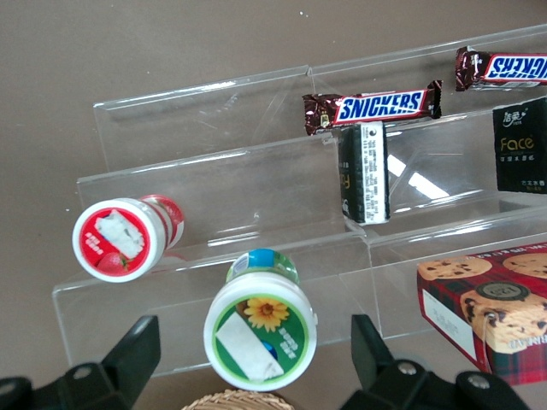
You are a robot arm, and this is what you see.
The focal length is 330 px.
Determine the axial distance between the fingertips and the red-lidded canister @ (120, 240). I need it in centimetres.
6 centimetres.
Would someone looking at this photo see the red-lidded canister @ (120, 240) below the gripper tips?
No.
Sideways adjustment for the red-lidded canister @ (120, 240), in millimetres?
92 millimetres left.
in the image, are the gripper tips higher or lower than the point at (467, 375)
Higher.
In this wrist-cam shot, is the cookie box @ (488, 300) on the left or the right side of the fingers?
Right.
